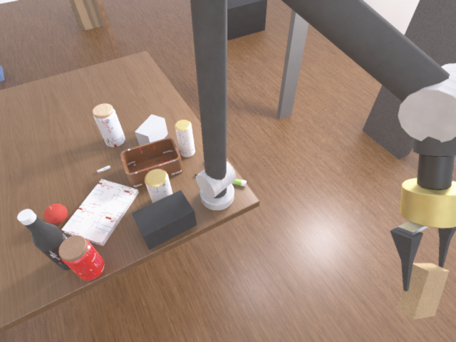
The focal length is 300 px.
Depth-wise, which is further back, the can located at <157, 184> or the jar located at <81, 257>?
(A) the can
(B) the jar
A

farther from camera: the spot at pixel <63, 258> than the book located at <101, 211>?
(A) Yes
(B) No
B

Tell me the distance between the camera and the spot at pixel <189, 309>.
(A) 2.68 metres
(B) 1.45 metres
B

What's the distance to the spot at pixel <347, 63> from the camera position?
(A) 1.58 metres
(B) 0.88 metres
(C) 0.49 metres
(D) 2.83 metres
D

how far away is the spot at pixel <157, 117> from the camera in this shot
(A) 1.09 metres
(B) 0.26 metres
(C) 0.53 metres
(D) 2.23 metres
A

What's the range from the camera to the spot at pixel <43, 323>?
(A) 0.30 metres
(B) 1.42 metres
(C) 0.65 metres
B

How far back from the lens is the spot at pixel <409, 158>?
(A) 2.05 metres
(B) 0.95 metres
(C) 0.44 metres
(D) 4.45 metres
A

